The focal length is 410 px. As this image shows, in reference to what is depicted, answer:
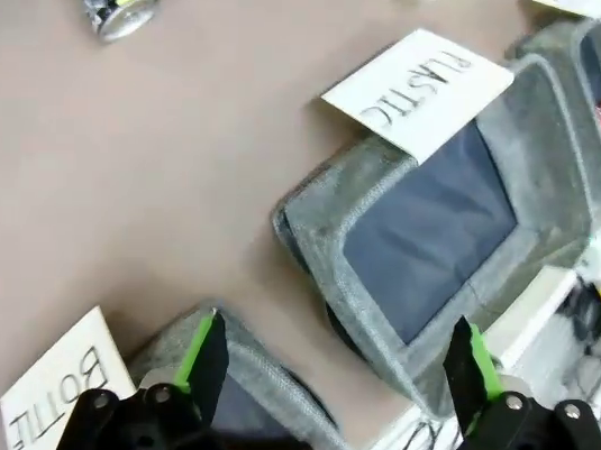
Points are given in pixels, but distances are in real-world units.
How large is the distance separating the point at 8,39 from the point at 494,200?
1.627ft

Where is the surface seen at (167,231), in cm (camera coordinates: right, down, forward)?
(-10.1, 0.5, 30.0)

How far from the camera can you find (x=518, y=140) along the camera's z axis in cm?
39.1

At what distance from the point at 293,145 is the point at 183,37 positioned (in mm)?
126

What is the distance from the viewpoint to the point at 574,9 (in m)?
0.363

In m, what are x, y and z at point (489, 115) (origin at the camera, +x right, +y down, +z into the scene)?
(0.198, -0.117, 0.388)

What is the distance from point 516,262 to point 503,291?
4.1 centimetres

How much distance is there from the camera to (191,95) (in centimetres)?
29.7

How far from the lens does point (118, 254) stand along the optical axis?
0.287 metres

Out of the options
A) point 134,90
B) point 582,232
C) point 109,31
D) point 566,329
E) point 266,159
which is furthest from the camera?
point 566,329

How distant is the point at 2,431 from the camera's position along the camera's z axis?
252mm

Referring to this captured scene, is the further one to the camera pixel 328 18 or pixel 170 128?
pixel 328 18

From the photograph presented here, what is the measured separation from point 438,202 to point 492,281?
4.64 inches

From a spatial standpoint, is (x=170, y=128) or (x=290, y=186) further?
(x=290, y=186)

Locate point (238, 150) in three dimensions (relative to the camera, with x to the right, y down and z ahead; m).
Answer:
(-0.049, -0.058, 0.315)

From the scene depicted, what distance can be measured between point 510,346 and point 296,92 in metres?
0.299

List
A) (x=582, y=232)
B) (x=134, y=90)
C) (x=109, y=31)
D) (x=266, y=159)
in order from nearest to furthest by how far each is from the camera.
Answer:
(x=109, y=31) < (x=134, y=90) < (x=266, y=159) < (x=582, y=232)

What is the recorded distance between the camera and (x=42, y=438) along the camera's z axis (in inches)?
8.32

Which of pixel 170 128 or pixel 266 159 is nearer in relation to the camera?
pixel 170 128

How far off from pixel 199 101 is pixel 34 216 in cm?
15.4

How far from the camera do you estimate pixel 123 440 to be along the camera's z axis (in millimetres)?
90

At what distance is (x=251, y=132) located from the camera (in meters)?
0.318

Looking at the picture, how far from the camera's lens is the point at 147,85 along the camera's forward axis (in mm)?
284
